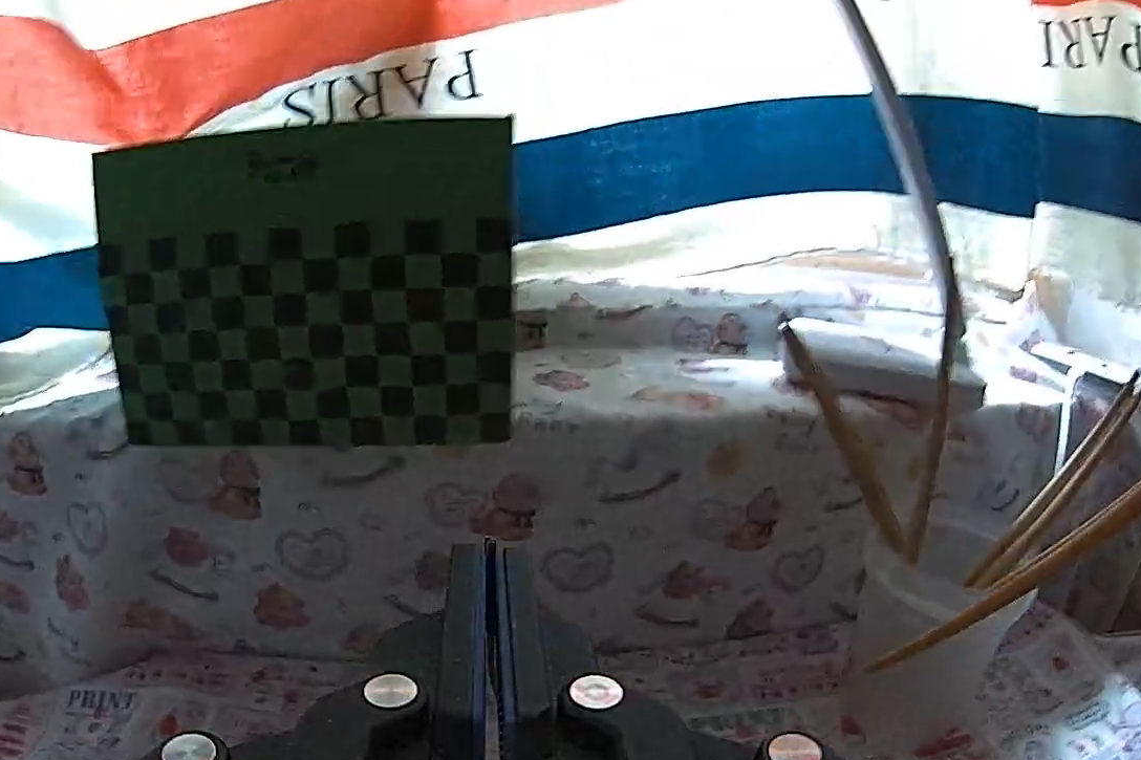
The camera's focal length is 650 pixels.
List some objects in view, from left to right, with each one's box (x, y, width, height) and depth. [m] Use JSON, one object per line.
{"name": "green checkered board", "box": [95, 121, 419, 325], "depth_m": 0.240}
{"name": "wooden stick", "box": [779, 323, 126, 232], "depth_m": 0.263}
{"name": "white plastic cup", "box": [842, 506, 193, 246], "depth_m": 0.236}

